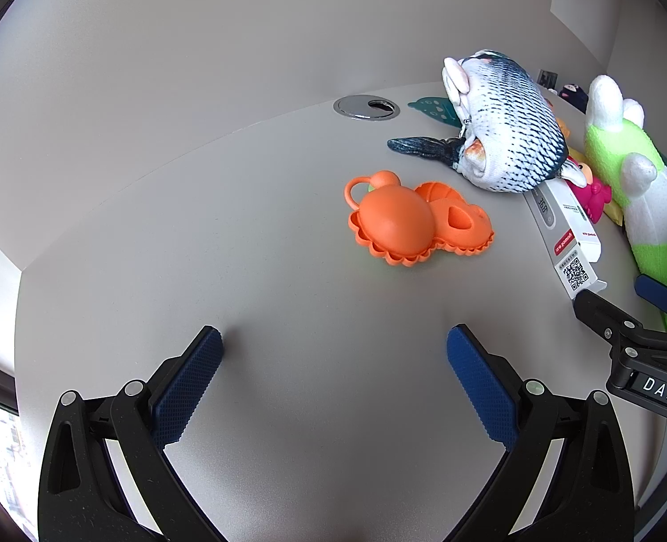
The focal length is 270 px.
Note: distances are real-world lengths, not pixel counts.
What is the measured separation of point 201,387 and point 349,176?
6.11 inches

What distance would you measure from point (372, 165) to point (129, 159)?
8.13 inches

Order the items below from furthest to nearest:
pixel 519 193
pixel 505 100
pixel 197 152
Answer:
pixel 197 152
pixel 519 193
pixel 505 100

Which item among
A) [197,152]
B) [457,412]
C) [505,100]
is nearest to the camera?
[457,412]

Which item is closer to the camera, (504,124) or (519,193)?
(504,124)

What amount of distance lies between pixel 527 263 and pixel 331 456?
0.152 metres

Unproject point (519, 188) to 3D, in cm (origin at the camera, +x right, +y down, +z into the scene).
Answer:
(12.9, -5.6, 15.2)

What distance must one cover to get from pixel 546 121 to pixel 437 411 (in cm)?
19.4

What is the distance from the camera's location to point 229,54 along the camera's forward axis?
16.3 centimetres

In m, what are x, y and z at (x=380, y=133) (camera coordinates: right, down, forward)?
(0.040, -0.119, 0.214)

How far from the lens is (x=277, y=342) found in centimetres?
12.0

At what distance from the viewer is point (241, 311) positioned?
5.06 inches

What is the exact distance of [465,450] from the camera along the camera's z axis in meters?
0.090

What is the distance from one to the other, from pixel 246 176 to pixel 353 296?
0.120 m

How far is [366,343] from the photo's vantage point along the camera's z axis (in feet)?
0.392

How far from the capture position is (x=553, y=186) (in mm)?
140

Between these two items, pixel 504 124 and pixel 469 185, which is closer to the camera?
pixel 504 124

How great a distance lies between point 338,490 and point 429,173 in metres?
0.200

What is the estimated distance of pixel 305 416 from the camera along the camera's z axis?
0.336ft

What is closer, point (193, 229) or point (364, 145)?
point (193, 229)

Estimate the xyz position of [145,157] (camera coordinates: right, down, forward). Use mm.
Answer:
(-165, -97, 184)

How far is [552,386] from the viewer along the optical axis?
9.9 cm

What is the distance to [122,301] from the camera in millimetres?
130
